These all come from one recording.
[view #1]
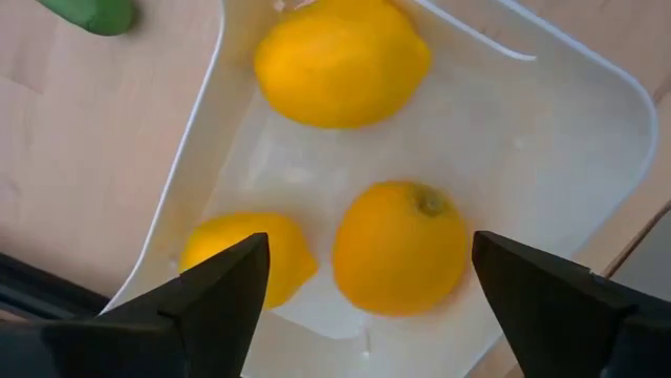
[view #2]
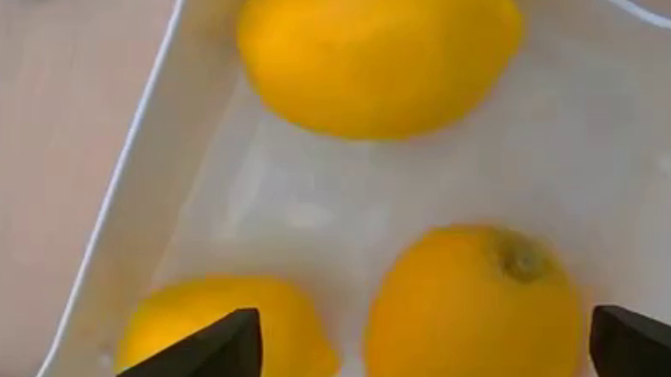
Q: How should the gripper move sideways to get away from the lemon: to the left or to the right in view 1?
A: Right
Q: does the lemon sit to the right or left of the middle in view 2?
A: Left
